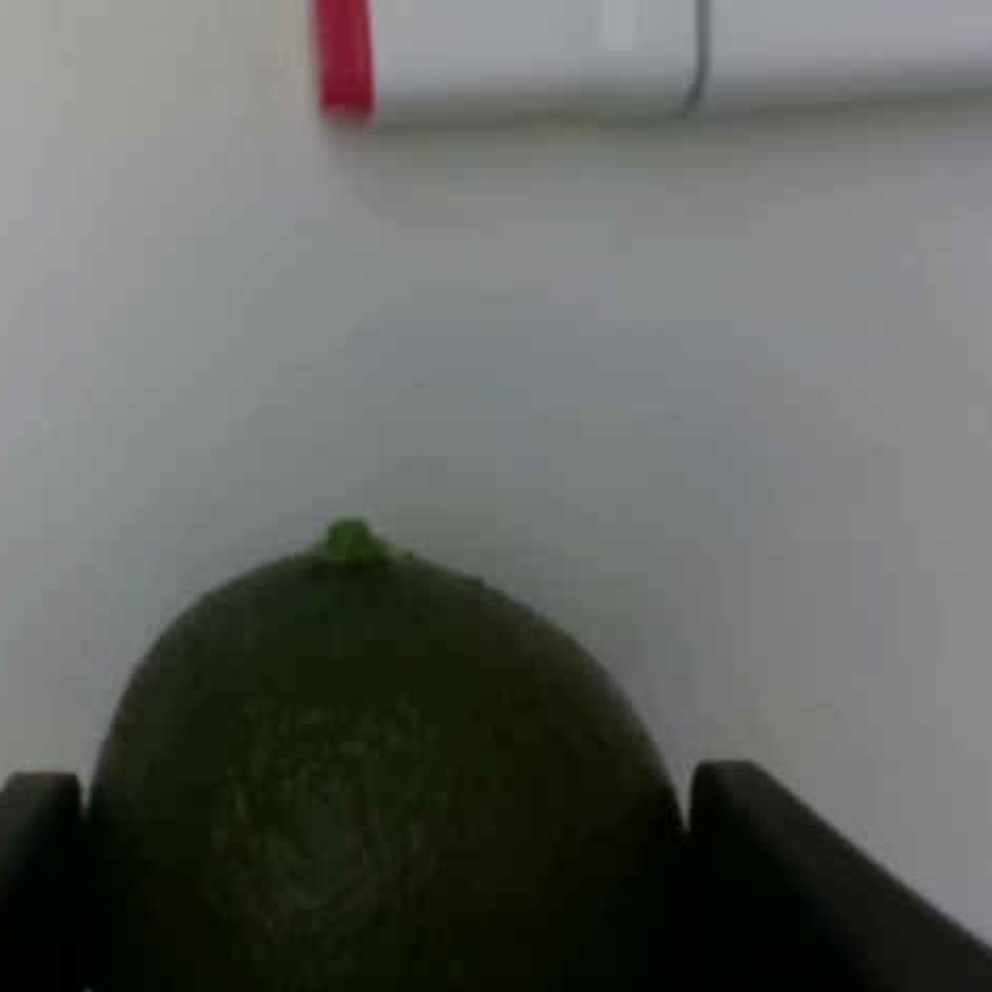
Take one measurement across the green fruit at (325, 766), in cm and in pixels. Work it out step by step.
Actual span ≈ 4.9 cm
Endpoints: (100, 766), (662, 766)
Span in the image = 662 - 100 = 562 px
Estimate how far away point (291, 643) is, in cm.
10.5
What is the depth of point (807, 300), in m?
0.152
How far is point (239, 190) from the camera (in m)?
0.139
